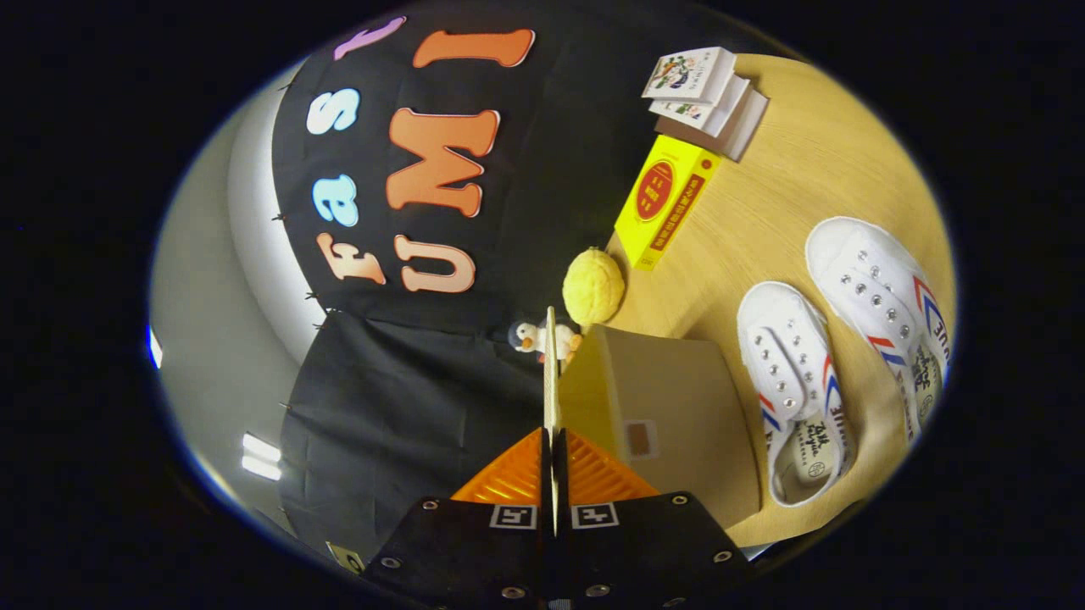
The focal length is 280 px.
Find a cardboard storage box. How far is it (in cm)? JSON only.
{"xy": [670, 407], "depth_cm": 20.9}
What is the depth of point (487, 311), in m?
1.195
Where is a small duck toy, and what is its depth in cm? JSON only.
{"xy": [534, 337], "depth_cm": 81.1}
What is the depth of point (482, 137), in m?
0.571
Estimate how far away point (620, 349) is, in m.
0.244
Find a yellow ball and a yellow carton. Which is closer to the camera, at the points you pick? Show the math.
Yellow ball: at (593, 286), depth ≈ 57.2 cm
Yellow carton: at (665, 199), depth ≈ 40.9 cm
Compare the depths: 40.9 < 57.2
Answer: yellow carton
